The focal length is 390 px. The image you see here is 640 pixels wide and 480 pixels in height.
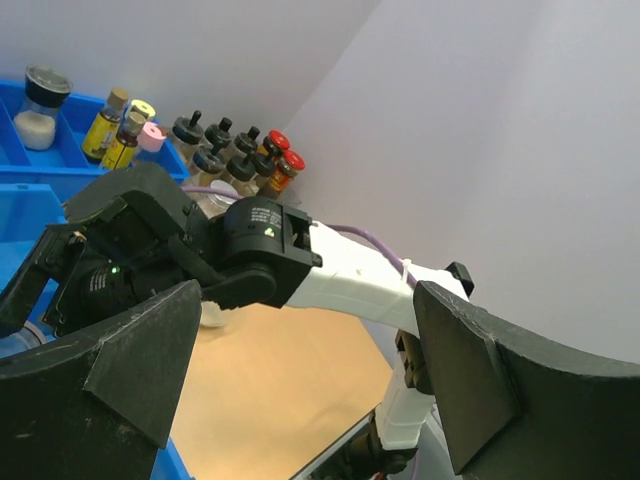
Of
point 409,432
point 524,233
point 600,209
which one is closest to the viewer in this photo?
point 409,432

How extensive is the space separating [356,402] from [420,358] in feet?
1.318

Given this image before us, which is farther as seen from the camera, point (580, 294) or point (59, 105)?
point (580, 294)

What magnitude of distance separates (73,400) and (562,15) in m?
0.892

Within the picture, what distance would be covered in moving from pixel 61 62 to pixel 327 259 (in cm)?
62.9

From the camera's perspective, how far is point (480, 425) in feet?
0.306

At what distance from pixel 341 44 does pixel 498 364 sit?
3.270ft

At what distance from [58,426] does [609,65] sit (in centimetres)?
86.0

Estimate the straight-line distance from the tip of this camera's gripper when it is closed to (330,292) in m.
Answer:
0.167

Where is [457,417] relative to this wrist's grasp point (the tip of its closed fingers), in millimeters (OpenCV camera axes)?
(43, 32, -41)

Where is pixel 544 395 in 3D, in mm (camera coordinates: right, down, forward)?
(38, 26, 66)

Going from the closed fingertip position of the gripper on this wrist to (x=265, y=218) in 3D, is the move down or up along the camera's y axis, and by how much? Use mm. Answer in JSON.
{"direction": "up", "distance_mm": 37}

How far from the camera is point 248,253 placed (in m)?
0.270

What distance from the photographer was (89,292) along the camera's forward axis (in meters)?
0.308

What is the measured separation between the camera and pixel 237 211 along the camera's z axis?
0.303m

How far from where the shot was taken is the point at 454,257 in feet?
2.743

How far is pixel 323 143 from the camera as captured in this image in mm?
1016

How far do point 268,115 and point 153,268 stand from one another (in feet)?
2.643

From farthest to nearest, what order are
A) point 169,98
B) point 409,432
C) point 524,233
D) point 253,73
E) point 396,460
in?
1. point 253,73
2. point 169,98
3. point 524,233
4. point 396,460
5. point 409,432

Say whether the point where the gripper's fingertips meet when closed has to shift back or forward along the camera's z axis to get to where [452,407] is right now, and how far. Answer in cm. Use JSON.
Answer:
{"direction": "back", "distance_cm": 3.8}

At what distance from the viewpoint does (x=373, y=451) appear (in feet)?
1.989

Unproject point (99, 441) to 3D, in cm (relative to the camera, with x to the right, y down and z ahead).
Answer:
(-4.8, 4.2, 8.3)

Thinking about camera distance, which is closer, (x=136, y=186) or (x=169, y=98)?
(x=136, y=186)

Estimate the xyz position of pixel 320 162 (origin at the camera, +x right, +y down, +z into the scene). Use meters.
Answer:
(-0.006, -0.217, 1.025)

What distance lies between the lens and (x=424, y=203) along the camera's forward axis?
0.867 metres

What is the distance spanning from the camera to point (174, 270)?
0.288 meters

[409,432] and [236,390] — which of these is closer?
[409,432]
